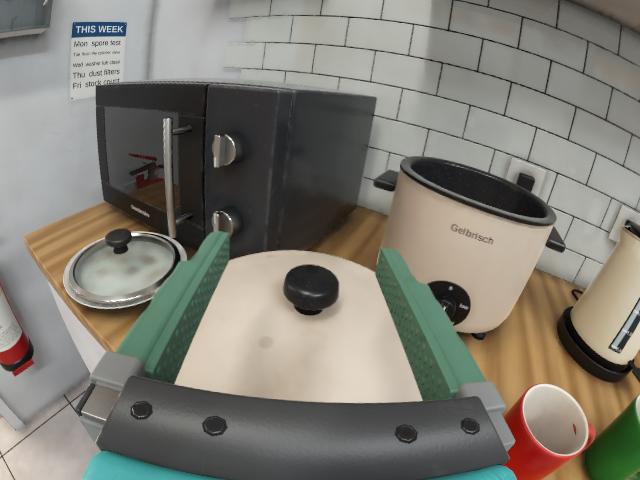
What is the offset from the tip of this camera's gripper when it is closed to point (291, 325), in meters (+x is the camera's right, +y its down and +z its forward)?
(-0.012, 0.055, 0.054)

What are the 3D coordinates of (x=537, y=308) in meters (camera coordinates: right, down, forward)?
(0.403, 0.127, 0.474)

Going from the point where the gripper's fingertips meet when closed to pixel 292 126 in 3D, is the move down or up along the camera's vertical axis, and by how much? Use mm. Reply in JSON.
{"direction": "up", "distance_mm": 141}

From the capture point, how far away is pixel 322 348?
208mm

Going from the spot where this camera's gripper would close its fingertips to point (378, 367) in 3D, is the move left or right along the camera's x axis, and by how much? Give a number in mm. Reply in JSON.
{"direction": "right", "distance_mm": 50}

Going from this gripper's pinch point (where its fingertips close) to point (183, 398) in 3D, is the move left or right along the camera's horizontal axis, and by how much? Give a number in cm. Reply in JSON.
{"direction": "left", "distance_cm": 1.9}

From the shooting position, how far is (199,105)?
357 mm

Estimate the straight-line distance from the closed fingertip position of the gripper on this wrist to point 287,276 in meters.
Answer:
0.065

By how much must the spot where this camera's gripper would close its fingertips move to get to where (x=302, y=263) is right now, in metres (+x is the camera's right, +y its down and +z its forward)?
(-0.009, 0.016, 0.143)

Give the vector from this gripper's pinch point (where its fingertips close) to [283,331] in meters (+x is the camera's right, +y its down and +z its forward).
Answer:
(-0.018, 0.058, 0.048)

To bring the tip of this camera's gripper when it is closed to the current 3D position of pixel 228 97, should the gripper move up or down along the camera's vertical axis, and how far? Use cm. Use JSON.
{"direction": "up", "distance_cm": 17.6}

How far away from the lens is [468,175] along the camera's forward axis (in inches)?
19.79

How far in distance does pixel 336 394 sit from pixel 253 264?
16.3cm

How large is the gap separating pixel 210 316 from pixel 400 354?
0.489 ft

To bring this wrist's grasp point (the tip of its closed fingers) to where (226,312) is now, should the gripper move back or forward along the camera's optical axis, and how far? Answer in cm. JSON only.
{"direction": "forward", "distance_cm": 6.3}

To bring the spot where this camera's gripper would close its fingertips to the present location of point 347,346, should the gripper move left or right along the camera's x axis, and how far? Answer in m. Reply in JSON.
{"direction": "right", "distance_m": 0.028}

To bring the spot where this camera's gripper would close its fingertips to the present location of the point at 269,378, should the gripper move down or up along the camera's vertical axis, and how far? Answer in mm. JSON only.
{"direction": "down", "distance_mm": 81}

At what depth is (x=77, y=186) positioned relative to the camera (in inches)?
33.11

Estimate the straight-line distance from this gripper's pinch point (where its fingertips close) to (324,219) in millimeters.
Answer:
382

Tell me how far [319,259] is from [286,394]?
0.573 feet
